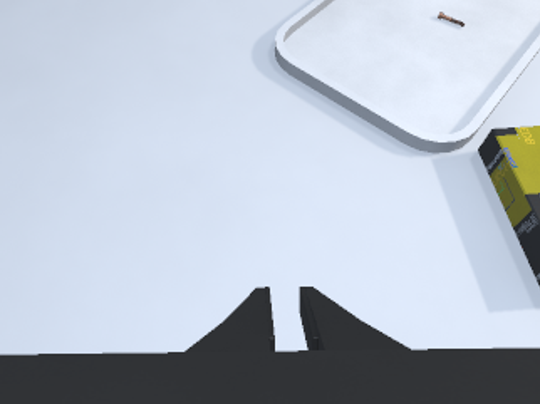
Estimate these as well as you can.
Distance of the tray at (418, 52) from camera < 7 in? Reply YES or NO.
NO
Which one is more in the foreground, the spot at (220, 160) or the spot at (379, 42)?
The spot at (220, 160) is nearer.
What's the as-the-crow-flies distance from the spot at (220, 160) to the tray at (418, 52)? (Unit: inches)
About 6.2 in, straight-line.
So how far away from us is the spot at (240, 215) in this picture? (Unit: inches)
The depth is 9.6 in.
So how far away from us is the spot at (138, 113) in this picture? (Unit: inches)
It's about 10.9 in away.
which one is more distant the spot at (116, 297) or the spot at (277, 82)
The spot at (277, 82) is deeper.
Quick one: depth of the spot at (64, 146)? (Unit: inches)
Approximately 10.3 in.
